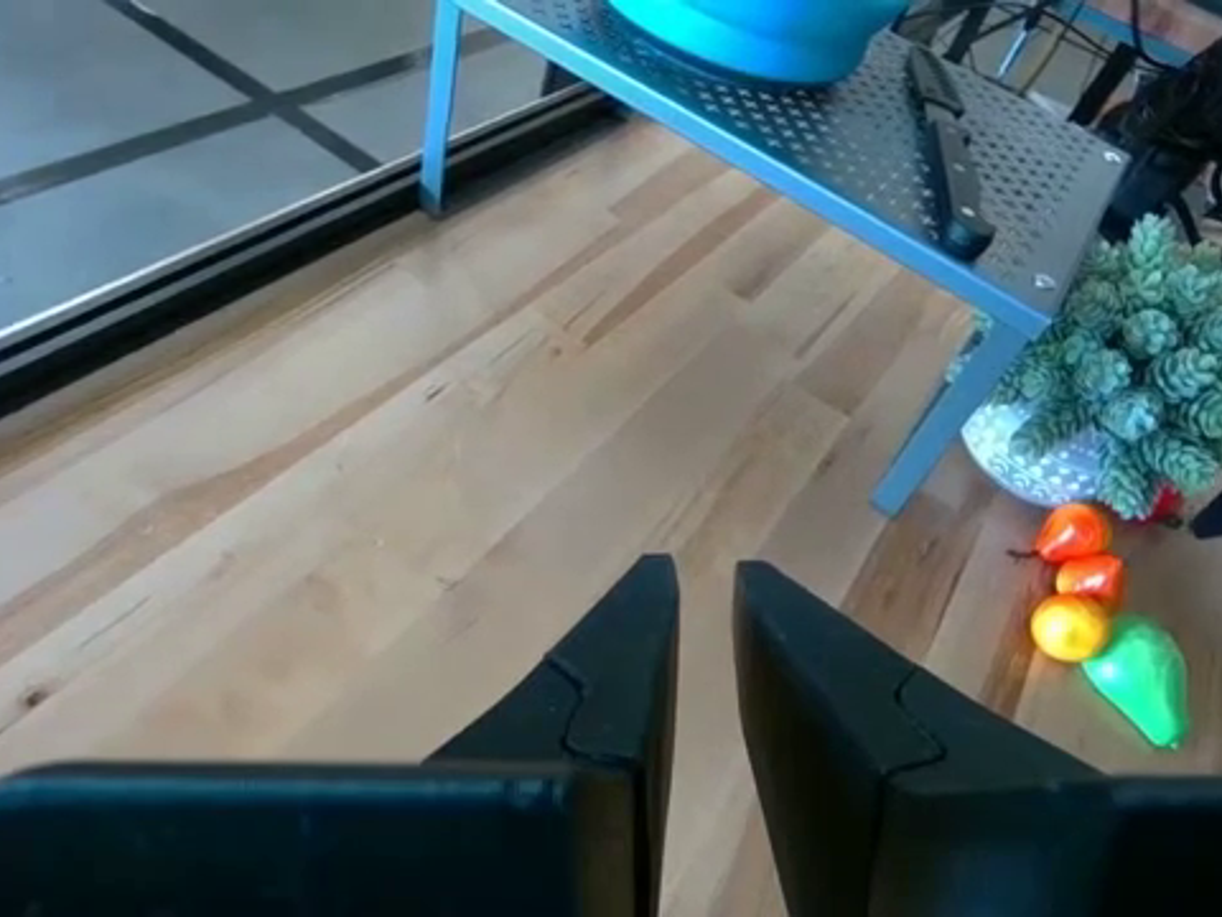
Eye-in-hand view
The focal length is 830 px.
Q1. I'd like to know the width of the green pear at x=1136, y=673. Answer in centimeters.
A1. Approximately 4.5 cm.

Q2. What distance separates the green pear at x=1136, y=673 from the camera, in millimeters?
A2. Approximately 372 mm.

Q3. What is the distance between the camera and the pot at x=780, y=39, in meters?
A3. Approximately 0.355 m.

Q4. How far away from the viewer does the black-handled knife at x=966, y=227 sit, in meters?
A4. Approximately 0.324 m.

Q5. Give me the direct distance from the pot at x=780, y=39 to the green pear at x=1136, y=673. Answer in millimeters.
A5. Approximately 325 mm.

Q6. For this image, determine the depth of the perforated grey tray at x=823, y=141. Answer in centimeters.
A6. Approximately 36.8 cm.

